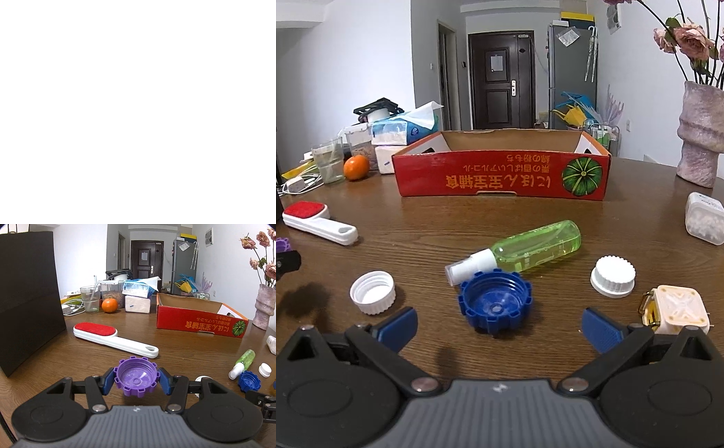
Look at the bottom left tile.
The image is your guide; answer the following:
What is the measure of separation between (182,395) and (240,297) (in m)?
1.501

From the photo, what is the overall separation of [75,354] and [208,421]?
0.913 feet

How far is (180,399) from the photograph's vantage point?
67 millimetres

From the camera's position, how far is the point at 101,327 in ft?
1.048

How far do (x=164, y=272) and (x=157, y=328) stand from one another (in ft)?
15.181

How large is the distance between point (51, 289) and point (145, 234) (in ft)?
16.124

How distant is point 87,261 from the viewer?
2346 mm

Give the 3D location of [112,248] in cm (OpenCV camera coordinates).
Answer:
(-60.9, -219.2, 251.3)

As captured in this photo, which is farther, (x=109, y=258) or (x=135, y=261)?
(x=135, y=261)

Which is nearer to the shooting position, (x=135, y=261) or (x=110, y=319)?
(x=110, y=319)

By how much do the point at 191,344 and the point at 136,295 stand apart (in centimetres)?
28.5

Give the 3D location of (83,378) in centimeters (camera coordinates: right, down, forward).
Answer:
(-9.6, 7.0, 20.8)

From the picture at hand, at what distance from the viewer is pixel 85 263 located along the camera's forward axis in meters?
2.385

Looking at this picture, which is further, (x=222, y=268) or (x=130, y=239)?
(x=130, y=239)

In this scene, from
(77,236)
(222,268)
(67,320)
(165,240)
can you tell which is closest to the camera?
(67,320)

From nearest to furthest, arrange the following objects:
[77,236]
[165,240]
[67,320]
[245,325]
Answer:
1. [245,325]
2. [67,320]
3. [77,236]
4. [165,240]

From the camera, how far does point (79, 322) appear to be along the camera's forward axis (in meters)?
0.424

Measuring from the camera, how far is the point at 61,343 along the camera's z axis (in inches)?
11.82

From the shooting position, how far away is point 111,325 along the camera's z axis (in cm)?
40.2

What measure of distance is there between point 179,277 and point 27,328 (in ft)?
10.003

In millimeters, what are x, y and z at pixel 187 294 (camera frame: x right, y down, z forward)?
(1027, -916, 2428)

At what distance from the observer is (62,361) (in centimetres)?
24.1

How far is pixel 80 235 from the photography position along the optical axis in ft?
6.619
